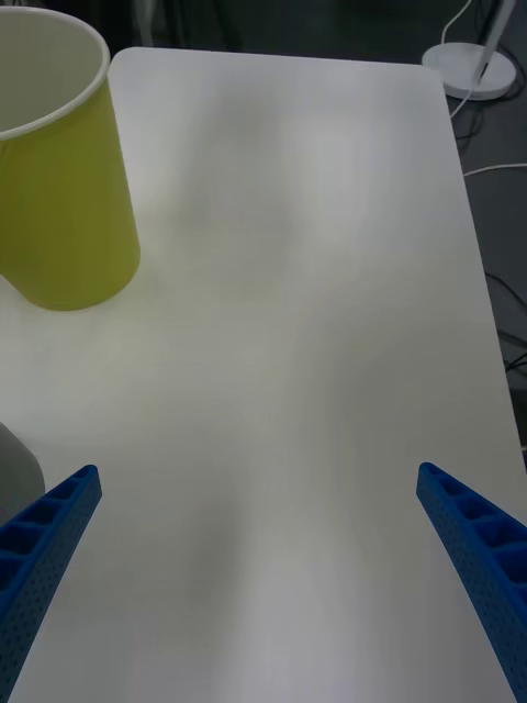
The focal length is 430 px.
Input: Of the point at x=74, y=617 and the point at x=71, y=335, which lies nearer to the camera?
Output: the point at x=74, y=617
Input: What's the z-distance of the point at x=75, y=202 from the camera, in centimetres? A rough figure will do.
Output: ~38 centimeters
Input: Is distance camera to the point at x=160, y=141 smaller than 88 centimeters? Yes or no?
Output: yes
